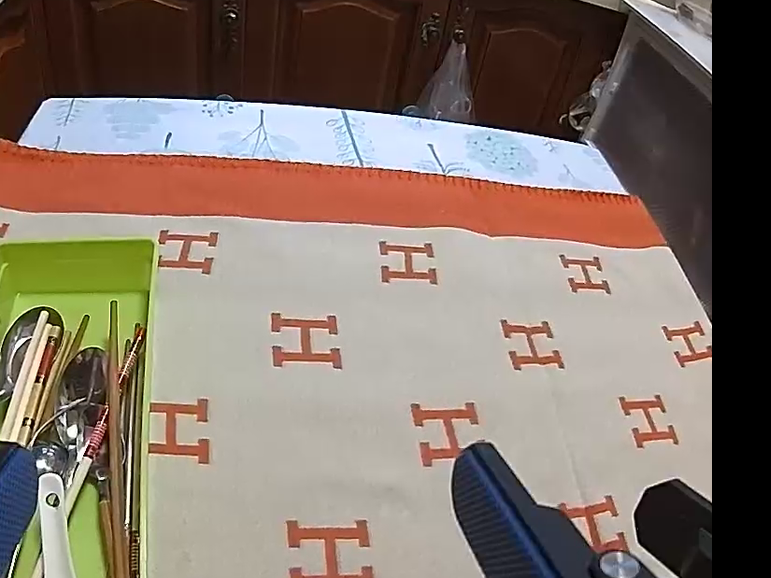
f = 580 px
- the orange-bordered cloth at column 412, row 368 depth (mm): 392
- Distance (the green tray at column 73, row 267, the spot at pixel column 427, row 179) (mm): 331
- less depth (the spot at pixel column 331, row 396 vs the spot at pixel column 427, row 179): spot at pixel column 331, row 396
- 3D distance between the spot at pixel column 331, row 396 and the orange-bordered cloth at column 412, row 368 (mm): 63
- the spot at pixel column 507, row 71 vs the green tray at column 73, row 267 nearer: green tray at column 73, row 267
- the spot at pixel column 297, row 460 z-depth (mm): 329
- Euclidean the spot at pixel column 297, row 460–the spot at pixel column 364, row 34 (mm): 857
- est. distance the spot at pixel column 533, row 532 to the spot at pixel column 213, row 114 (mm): 561
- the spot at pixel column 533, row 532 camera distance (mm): 88
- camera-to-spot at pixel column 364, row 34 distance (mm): 975
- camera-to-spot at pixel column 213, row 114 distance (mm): 571
